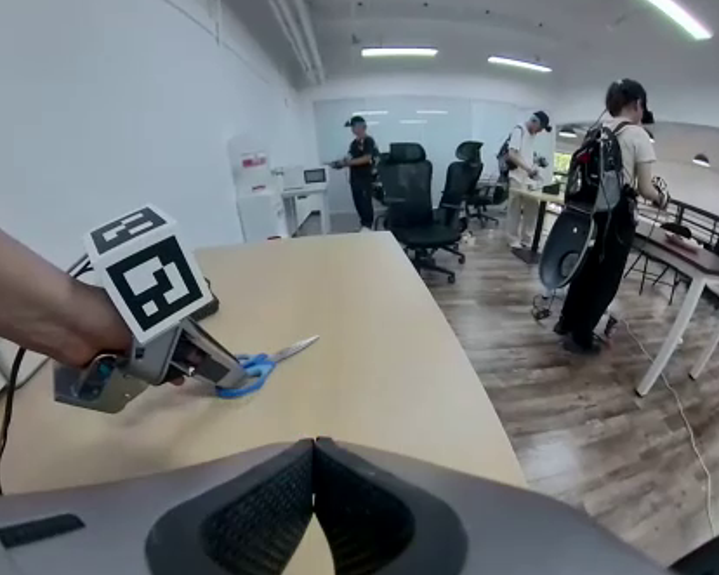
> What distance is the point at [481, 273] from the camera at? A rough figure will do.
2.5m
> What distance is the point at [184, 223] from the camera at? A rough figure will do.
1.2m
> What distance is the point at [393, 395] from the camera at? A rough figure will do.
0.3m
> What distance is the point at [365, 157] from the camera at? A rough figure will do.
3.2m
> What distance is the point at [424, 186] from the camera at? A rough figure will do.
2.2m
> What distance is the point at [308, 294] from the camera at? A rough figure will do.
0.5m
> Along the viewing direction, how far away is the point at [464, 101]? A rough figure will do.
4.2m
